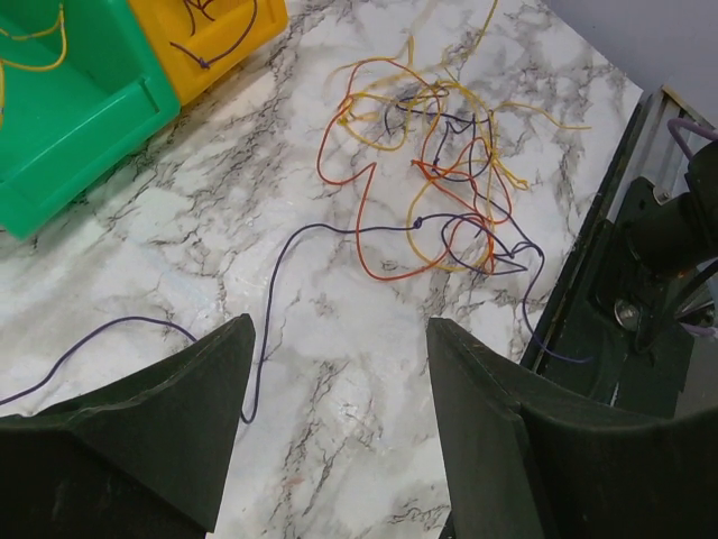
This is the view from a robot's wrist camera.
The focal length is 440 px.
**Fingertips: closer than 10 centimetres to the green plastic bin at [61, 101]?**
No

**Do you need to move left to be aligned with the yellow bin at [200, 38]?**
Yes

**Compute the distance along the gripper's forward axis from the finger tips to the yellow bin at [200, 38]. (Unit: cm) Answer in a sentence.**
In the gripper's forward direction, the gap from the tips to the yellow bin at [200, 38] measures 21 centimetres.

